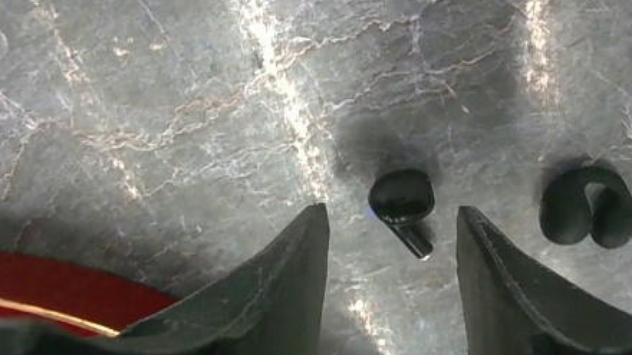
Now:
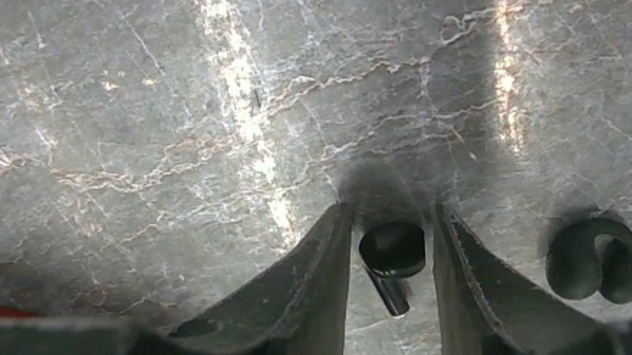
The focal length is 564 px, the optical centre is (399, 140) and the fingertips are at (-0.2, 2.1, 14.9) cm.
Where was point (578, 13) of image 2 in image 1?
out of view
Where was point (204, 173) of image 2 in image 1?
[213, 131]
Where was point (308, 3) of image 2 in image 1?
out of view
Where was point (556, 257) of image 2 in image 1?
[548, 205]
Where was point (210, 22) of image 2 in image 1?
out of view
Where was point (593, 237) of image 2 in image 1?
[585, 186]
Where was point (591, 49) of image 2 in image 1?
[577, 2]
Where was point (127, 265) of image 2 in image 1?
[148, 218]
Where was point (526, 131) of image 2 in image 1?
[516, 84]
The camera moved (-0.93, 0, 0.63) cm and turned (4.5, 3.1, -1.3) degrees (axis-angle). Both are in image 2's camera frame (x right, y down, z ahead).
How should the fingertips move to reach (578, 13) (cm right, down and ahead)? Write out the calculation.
Match in image 1: out of view, so can't triangulate
Depth by eye ~ 13.0 cm
Right of the camera = (x - centre x) * depth / focal length = (578 - 399) * 13.0 / 564 = 4.1 cm
Down from the camera = (y - centre y) * depth / focal length = (13 - 140) * 13.0 / 564 = -2.9 cm
From the fingertips = (right, down, depth) - fingertips = (4.1, -2.9, 13.0) - (-0.2, 2.1, 14.9) = (4.3, -5.0, -1.9) cm
Would the fingertips close on that exact spot? no
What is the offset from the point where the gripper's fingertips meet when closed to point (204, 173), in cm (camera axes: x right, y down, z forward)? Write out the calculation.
Match in image 1: (213, 131)
Lens distortion: small
Without the rotation = (213, 131) rotated by (-4.5, -3.1, 1.3) degrees = (178, 171)
Parallax in x = 178 - 204 = -26 px
Pixels from centre = 178 - 399 = -221 px
Depth = (focal length * move right - pixels from centre * move ahead) / parallax = (564 * (-0.93) - (-221) * 0.63) / (-26) = (-524.52 - (-139.23)) / (-26) = -385.29 / (-26) = 14.8 cm
Right of the camera = (x - centre x) * depth / focal length = (204 - 399) * 14.8 / 564 = -5.1 cm
Down from the camera = (y - centre y) * depth / focal length = (173 - 140) * 14.8 / 564 = 0.9 cm
From the fingertips = (right, down, depth) - fingertips = (-5.1, 0.9, 14.8) - (-0.2, 2.1, 14.9) = (-4.9, -1.2, -0.1) cm
Would the fingertips close on that exact spot? maybe
